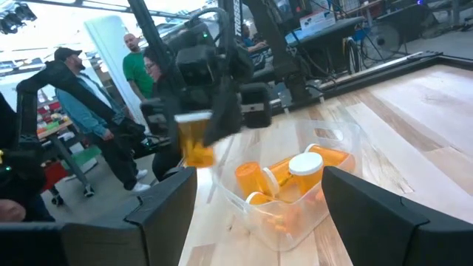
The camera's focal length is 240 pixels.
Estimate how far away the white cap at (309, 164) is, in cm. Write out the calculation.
Physical size ≈ 4.3 cm
Endpoints: (289, 164), (322, 164)
Apparent size = 322 − 289 = 33 px
Distance from the camera = focal length × physical size / apparent size = 240 × 4.3 / 33 = 31.3 cm
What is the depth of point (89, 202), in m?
2.906
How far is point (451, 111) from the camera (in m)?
0.419
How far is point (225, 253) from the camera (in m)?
0.322
